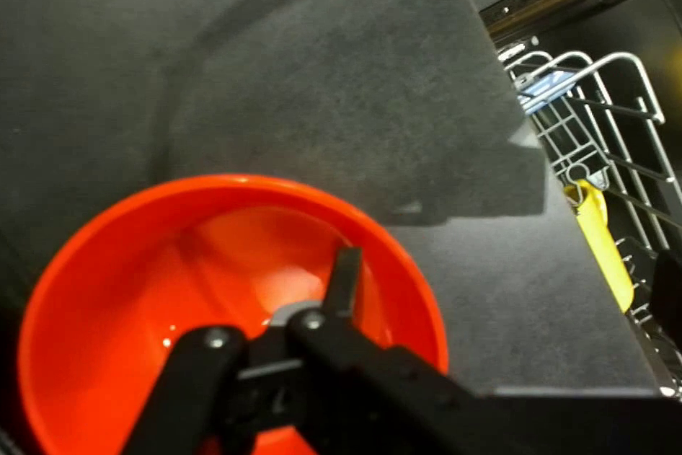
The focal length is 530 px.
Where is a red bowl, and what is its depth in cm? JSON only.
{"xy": [123, 289], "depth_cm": 20.0}
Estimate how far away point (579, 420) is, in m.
0.088
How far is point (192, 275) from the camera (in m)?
0.210
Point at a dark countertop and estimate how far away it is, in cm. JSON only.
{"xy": [411, 131], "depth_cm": 20.7}
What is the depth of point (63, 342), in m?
0.181
